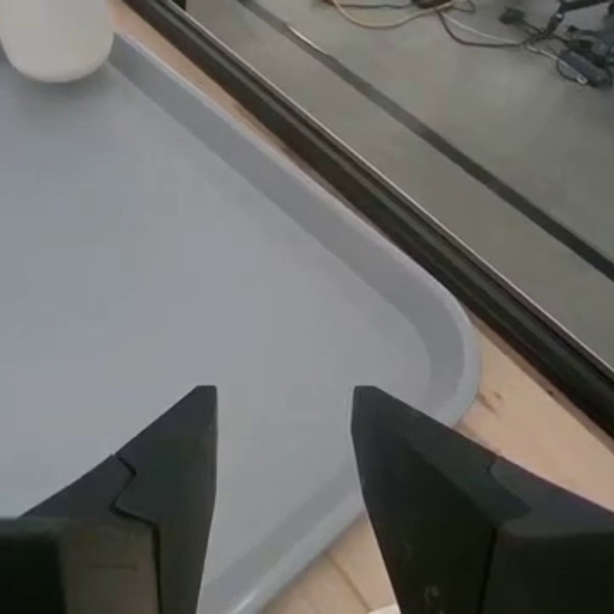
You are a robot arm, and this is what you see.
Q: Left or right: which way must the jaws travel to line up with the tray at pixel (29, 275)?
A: Left, no doubt.
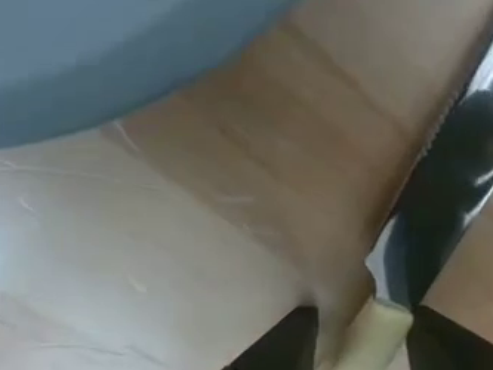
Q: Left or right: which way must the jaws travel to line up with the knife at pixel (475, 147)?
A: Right, no doubt.
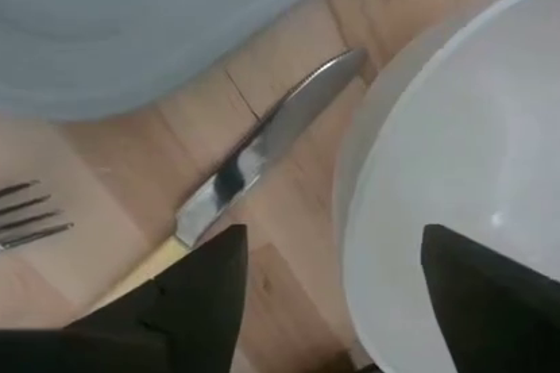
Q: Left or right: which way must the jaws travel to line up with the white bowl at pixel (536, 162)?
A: Right, no doubt.
